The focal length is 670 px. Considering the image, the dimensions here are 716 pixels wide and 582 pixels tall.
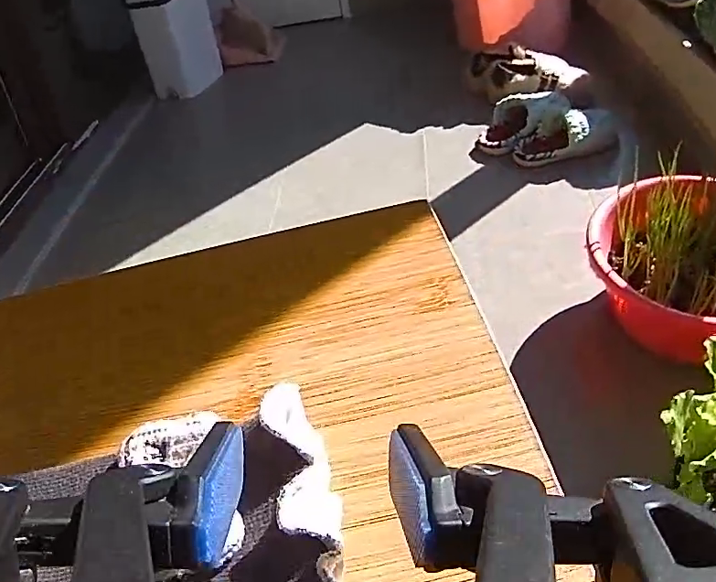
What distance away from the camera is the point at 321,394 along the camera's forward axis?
0.747ft

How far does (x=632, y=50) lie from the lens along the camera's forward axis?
151.3cm

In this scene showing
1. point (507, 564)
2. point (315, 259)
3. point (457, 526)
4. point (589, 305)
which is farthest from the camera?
point (589, 305)

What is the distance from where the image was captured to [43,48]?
1527 millimetres

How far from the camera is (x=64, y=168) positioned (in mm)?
1632

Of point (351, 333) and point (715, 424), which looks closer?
point (351, 333)

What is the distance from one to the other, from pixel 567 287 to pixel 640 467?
1.187 ft

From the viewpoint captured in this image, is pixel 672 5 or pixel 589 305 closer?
pixel 589 305

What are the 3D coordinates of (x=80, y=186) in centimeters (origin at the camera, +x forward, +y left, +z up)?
(156.7, 67.9, 25.6)

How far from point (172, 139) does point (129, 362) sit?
1589 millimetres

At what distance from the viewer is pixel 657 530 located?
8.1 centimetres

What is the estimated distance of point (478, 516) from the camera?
3.70 inches

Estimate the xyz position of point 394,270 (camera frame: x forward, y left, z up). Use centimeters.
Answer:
(27.3, -1.5, 0.8)

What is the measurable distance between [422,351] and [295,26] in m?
2.26

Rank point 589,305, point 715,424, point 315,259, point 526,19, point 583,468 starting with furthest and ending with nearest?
point 526,19 → point 589,305 → point 583,468 → point 715,424 → point 315,259

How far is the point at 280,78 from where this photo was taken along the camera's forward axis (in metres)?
1.94

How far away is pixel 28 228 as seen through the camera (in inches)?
56.38

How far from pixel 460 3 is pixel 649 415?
54.31 inches

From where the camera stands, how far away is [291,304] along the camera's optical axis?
26.6 cm

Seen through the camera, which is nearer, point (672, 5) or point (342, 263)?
point (342, 263)

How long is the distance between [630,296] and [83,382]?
0.74 meters

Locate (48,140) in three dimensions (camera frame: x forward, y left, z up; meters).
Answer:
(1.624, 0.805, 0.392)

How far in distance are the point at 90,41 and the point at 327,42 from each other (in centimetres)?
77.5
